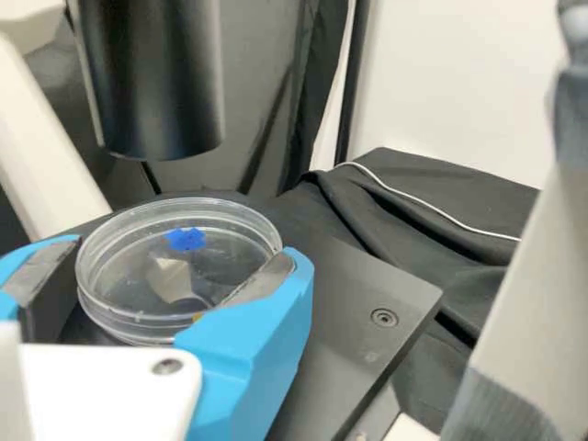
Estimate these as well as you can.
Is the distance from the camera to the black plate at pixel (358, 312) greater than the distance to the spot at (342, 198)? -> No.
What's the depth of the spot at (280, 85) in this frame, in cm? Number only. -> 93.4
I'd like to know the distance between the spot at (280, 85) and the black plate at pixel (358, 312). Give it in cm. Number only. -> 82.3
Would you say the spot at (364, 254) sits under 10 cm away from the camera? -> No.
